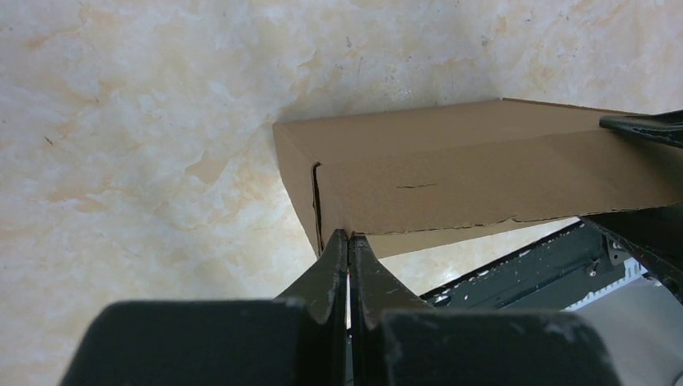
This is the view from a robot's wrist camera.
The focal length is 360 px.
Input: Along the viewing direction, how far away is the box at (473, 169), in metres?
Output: 0.185
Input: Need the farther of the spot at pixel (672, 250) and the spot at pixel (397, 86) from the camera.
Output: spot at pixel (397, 86)
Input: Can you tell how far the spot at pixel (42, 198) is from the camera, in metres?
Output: 0.331
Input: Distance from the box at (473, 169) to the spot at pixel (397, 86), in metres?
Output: 0.217
